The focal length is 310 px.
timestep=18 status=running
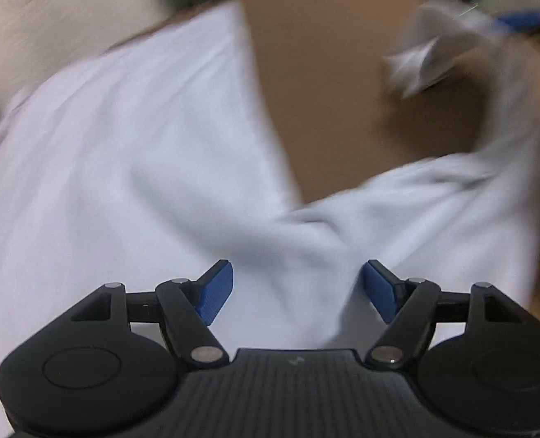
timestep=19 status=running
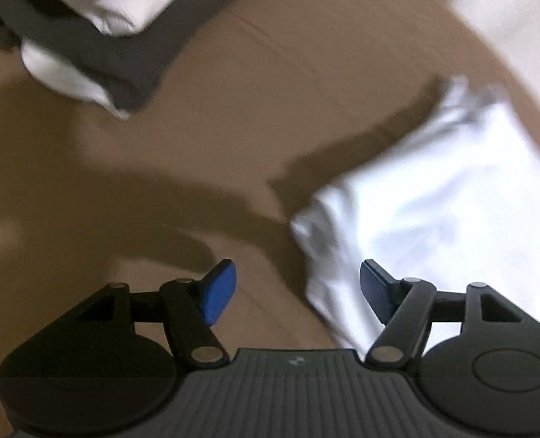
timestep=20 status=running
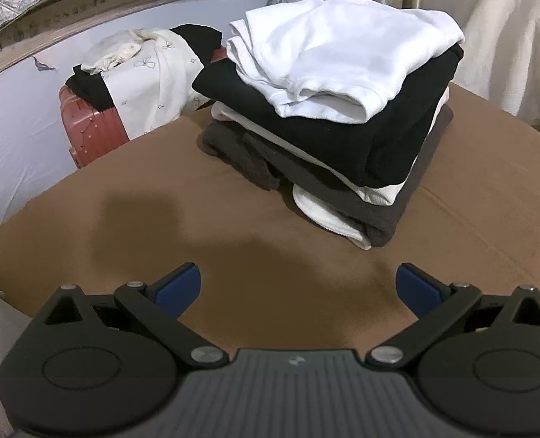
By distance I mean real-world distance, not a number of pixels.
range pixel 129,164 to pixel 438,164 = 50.7 centimetres
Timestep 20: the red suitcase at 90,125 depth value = 48.0 centimetres
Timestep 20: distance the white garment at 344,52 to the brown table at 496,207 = 32.3 centimetres
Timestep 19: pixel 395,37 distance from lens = 26.8 centimetres
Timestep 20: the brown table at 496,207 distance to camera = 37.3 centimetres
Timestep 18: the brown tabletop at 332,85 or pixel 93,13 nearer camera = the brown tabletop at 332,85
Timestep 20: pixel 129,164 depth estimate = 47.2 centimetres
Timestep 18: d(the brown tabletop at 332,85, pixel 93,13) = 61.4 centimetres
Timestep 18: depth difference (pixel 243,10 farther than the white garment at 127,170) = 15.2 centimetres
